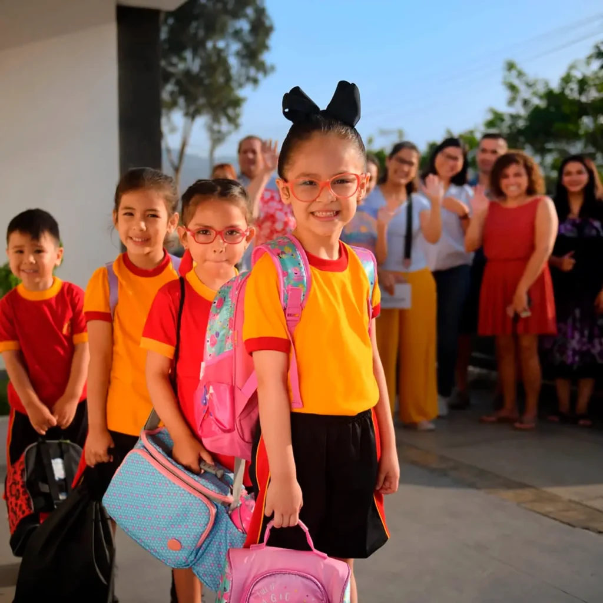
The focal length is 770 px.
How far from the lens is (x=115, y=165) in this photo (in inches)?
282

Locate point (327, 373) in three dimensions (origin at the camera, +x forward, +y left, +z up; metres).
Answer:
(1.79, -0.06, -0.17)

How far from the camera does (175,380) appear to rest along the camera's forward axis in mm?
2209

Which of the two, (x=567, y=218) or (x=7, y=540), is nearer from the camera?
(x=7, y=540)

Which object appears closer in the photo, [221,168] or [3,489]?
[3,489]

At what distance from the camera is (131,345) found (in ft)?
8.02

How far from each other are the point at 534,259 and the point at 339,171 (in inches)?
152

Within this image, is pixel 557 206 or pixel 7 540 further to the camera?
pixel 557 206

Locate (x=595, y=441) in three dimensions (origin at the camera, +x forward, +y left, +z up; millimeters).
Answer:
(5137, -1966, -935)

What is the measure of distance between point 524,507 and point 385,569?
108 centimetres

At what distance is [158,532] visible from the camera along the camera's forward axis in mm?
1973

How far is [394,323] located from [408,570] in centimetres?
253

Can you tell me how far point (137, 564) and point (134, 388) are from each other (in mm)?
1032

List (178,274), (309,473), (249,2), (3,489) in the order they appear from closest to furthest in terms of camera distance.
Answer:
(309,473)
(178,274)
(3,489)
(249,2)

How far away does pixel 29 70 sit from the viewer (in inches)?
269

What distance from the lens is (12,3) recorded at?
5680 mm

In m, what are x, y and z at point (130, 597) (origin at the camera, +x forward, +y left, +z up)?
(2.81, 0.62, -1.08)

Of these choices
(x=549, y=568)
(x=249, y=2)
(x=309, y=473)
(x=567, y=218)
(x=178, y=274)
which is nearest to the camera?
(x=309, y=473)

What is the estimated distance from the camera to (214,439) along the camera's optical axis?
1.90m

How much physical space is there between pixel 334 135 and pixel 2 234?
5946 mm

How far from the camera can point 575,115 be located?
102 feet

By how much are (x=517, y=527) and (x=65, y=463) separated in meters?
2.06

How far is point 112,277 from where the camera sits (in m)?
2.48
